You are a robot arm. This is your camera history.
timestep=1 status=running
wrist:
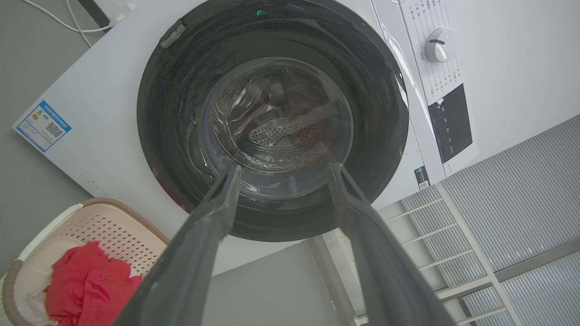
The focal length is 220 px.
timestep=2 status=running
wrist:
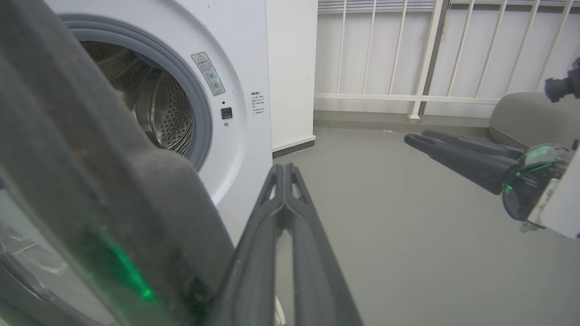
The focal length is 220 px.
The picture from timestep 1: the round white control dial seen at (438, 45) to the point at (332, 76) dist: 18.6 centimetres
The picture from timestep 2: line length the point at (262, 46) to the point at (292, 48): 75.6 centimetres
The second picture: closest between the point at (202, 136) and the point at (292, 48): the point at (202, 136)
